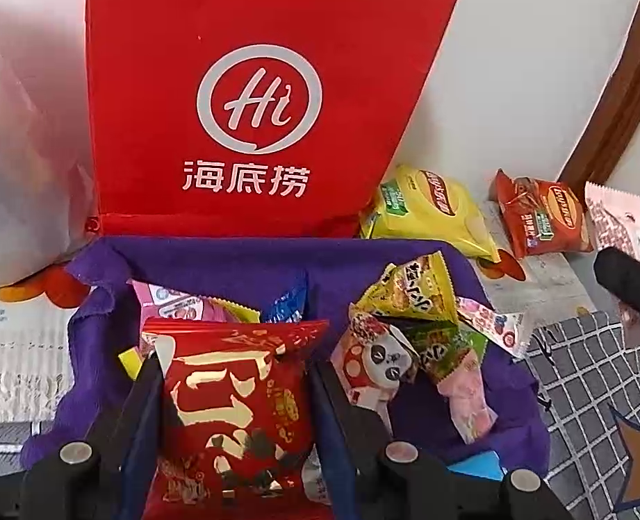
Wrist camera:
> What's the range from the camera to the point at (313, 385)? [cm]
10.4cm
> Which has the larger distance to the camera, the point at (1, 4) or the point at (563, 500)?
The point at (563, 500)
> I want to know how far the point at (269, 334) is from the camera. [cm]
11.2cm
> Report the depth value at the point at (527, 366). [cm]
38.1cm
